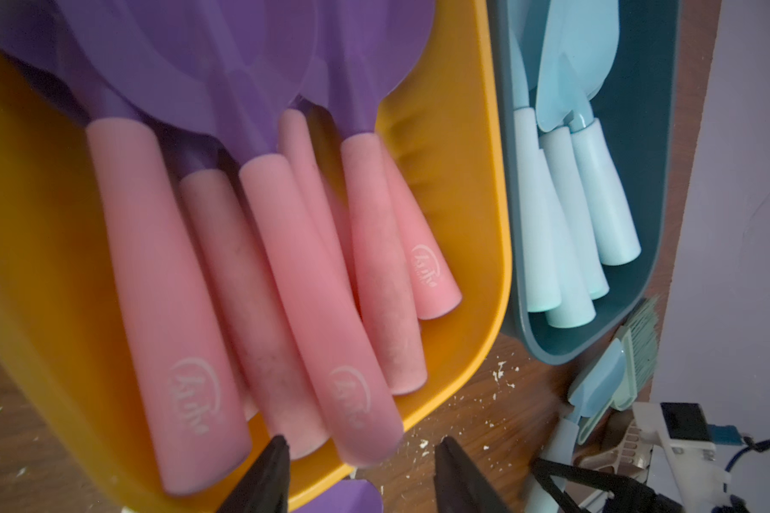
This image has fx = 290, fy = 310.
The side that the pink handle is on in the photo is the left.
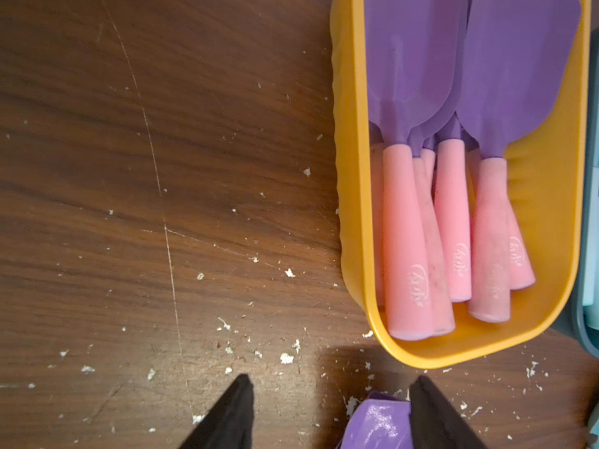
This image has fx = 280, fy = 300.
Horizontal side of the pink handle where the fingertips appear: left
